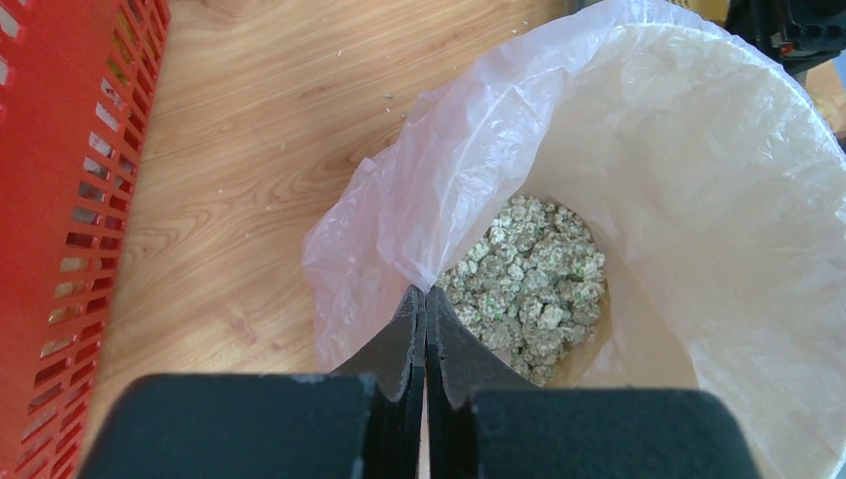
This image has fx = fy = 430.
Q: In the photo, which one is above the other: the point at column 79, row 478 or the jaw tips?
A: the jaw tips
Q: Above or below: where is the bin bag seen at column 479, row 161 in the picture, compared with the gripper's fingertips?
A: above
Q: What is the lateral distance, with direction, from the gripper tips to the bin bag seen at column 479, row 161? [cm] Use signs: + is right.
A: 1.9
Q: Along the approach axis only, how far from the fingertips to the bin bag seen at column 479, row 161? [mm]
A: 40
